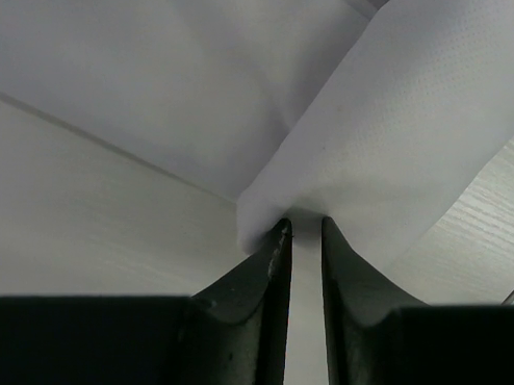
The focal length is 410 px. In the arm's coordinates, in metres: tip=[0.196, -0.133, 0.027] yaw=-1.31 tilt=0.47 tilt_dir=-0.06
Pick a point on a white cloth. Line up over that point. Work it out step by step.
White cloth: pixel (499, 4)
Going straight down, the gripper lands at: (301, 220)
Error right in the image ≈ 0.063 m
Error up in the image ≈ 0.074 m
Image right, in the arm's axes = (cos(yaw), sin(yaw)) = (cos(-1.31), sin(-1.31)) = (0.258, -0.966)
Image up, in the arm's axes = (-sin(yaw), cos(yaw)) = (0.966, 0.258)
Move = error right × image right + error up × image up = 0.063 × (0.258, -0.966) + 0.074 × (0.966, 0.258) = (0.088, -0.042) m
New position = tip + move = (0.196, -0.133) + (0.088, -0.042) = (0.284, -0.175) m
Distance to move = √(0.088² + (-0.042)²) = 0.098 m
Already lined up (within 0.02 m)? 0.098 ≥ 0.02, so no
